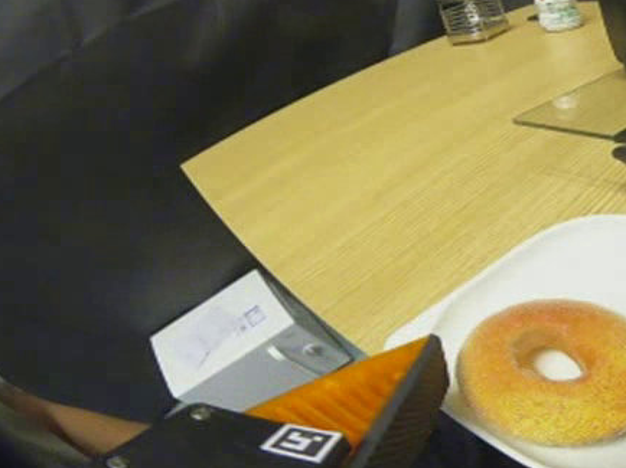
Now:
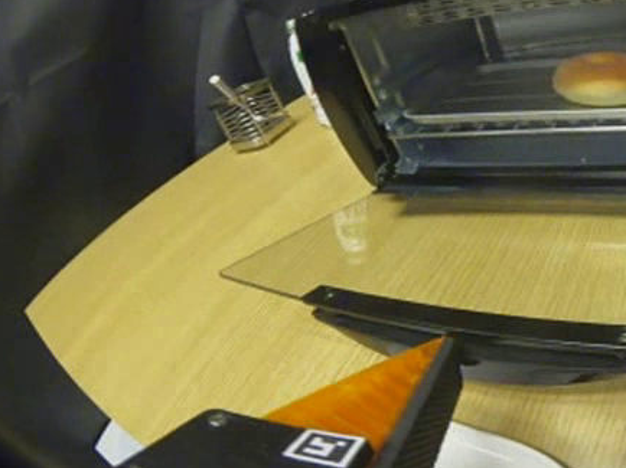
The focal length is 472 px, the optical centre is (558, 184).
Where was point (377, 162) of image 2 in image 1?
out of view
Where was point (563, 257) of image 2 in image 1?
out of view
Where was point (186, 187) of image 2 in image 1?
[393, 74]
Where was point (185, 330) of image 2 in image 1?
[396, 169]
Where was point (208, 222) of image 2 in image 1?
[424, 95]
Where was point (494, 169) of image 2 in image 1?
out of view
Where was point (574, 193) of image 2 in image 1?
out of view
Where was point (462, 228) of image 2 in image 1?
out of view
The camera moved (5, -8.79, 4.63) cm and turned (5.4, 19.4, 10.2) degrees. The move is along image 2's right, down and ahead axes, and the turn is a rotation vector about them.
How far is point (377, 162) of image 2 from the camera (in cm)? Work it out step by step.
Same point in image 1: out of view, so can't triangulate
Depth ≈ 37.8 cm
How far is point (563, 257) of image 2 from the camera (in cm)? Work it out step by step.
Same point in image 1: out of view, so can't triangulate
Depth ≈ 31.6 cm
